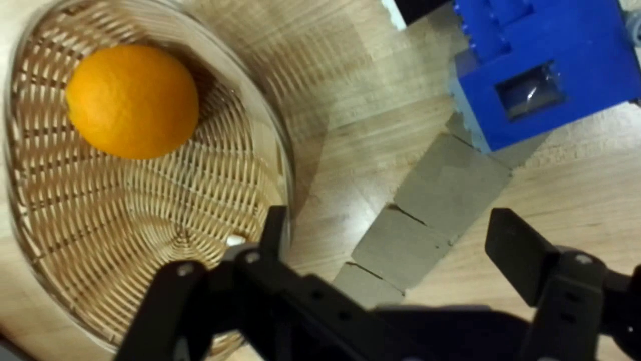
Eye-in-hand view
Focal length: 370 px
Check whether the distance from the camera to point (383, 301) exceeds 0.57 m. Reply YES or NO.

NO

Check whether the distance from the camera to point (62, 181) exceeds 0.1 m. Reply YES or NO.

YES

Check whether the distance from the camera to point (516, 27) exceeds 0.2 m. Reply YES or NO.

NO

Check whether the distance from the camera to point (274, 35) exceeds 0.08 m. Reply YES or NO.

YES

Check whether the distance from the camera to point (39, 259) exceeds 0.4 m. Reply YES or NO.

NO

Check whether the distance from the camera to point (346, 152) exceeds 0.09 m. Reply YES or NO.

YES

